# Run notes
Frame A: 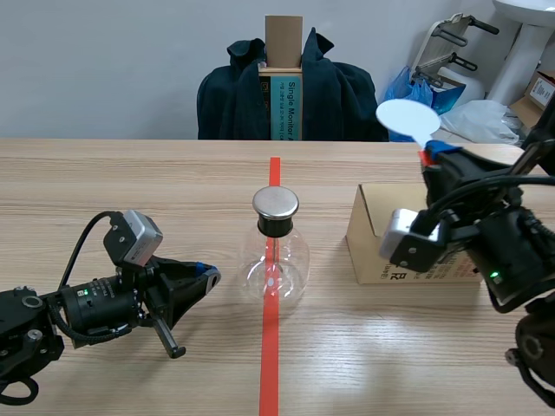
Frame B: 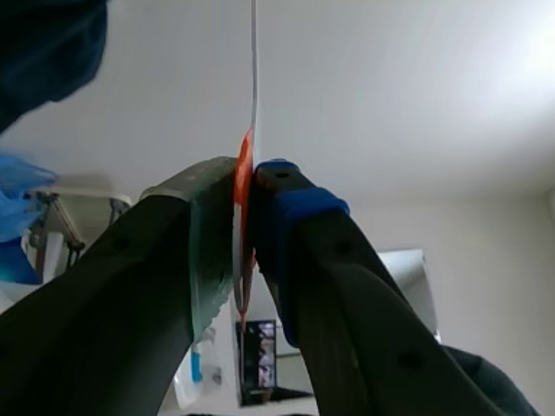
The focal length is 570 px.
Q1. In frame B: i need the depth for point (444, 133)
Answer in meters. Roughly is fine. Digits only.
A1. 2.0

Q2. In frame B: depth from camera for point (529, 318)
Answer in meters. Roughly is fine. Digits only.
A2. 2.5

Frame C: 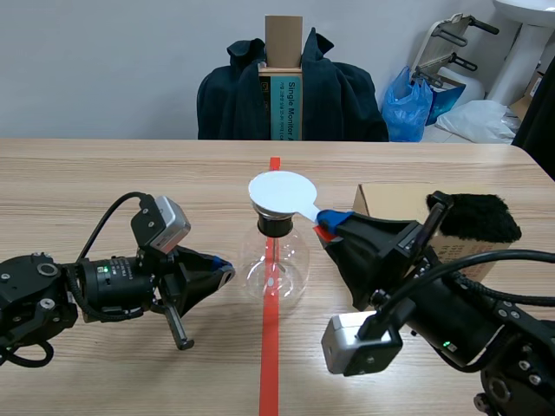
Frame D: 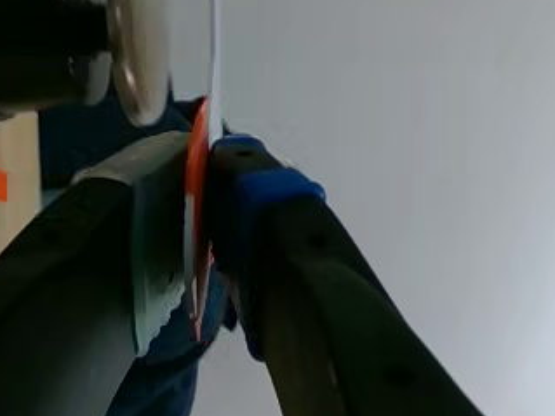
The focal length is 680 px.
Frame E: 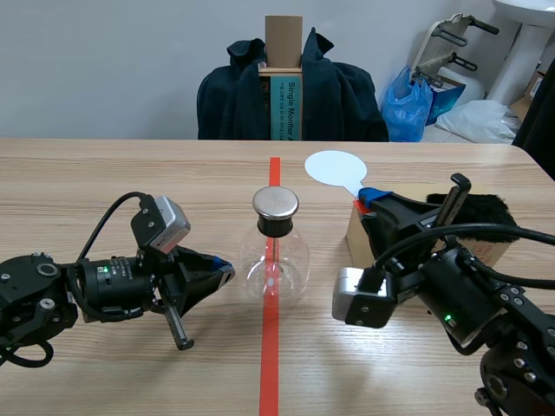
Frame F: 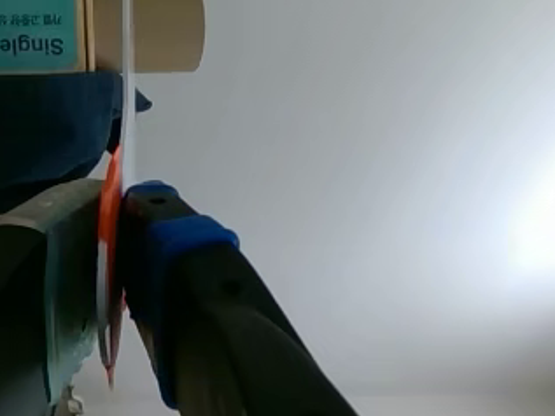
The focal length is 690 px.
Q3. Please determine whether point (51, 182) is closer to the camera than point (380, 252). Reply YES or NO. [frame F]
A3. YES

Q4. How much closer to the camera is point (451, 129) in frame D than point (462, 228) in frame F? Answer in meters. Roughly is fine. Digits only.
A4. 0.6

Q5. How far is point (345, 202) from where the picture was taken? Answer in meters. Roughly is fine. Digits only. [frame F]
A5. 1.6

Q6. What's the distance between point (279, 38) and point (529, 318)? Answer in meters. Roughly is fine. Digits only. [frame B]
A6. 1.8

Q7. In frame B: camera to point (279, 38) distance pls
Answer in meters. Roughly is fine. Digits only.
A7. 1.4

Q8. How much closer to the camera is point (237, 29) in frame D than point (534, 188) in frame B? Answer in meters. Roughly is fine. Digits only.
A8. 1.5

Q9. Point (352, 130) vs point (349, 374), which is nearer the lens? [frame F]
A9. point (352, 130)

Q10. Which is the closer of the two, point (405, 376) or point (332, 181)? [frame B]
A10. point (405, 376)

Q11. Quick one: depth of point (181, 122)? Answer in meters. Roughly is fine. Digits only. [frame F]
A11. 1.3

